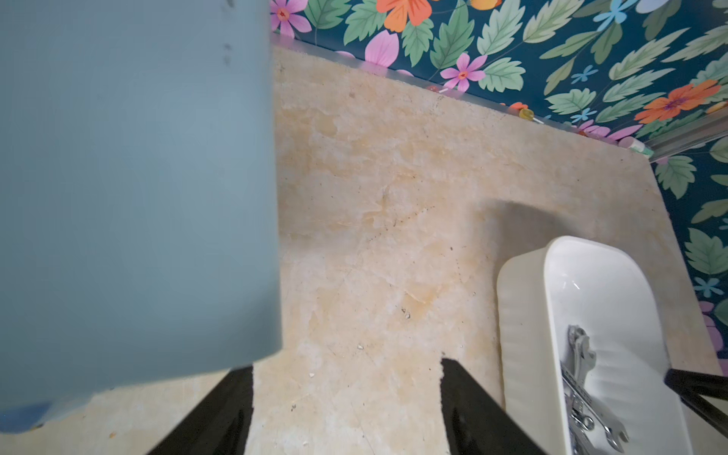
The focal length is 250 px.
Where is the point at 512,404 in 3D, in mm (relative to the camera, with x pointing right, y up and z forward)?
(151, -157, 241)

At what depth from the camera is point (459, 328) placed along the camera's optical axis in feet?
0.848

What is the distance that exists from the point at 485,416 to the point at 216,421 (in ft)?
0.229

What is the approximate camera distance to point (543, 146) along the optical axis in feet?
1.280

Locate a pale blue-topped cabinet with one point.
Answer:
(133,177)

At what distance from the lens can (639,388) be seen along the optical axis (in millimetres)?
283

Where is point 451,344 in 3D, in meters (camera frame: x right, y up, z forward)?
(0.096, -0.107, 0.250)

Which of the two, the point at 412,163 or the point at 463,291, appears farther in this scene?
the point at 412,163

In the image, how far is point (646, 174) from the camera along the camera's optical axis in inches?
18.79

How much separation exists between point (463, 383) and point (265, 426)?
0.171m

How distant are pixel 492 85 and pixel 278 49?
306 millimetres

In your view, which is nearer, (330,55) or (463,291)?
(463,291)

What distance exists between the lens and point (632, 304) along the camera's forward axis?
0.912 feet

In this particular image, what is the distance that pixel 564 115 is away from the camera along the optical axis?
436 millimetres

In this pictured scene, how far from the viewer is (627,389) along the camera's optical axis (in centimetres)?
29.0

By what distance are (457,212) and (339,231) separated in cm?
14.7

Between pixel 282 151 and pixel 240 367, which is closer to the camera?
pixel 240 367

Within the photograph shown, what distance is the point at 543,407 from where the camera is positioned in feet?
0.678
